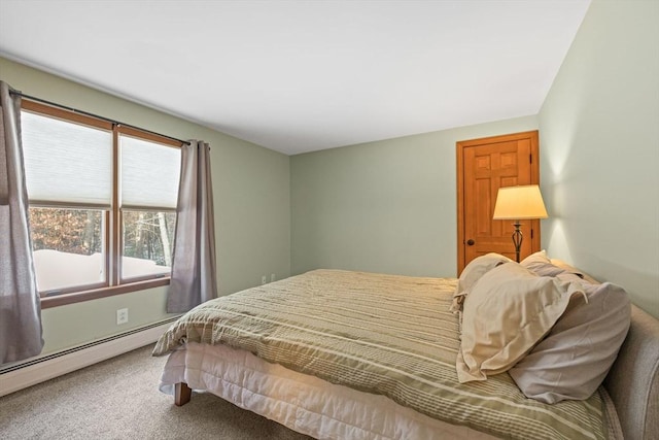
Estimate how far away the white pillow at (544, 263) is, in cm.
159.3
